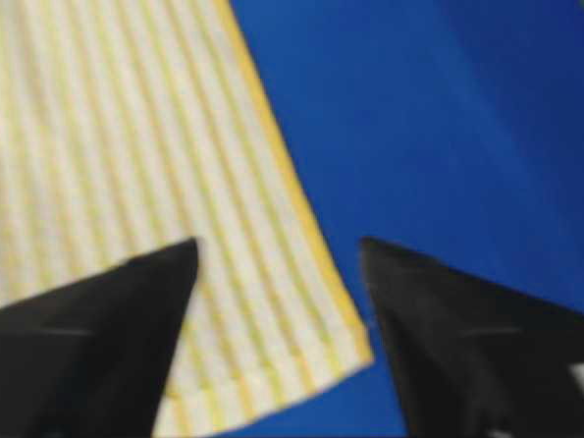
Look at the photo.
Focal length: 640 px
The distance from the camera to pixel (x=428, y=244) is 30.5cm.
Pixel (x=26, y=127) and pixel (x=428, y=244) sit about 22.1cm from each other.
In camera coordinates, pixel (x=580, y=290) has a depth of 29.2cm.
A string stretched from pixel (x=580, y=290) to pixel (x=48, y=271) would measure 25.0cm.
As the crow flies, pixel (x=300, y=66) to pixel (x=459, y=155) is 10.1cm.
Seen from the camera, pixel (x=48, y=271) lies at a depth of 30.6cm.
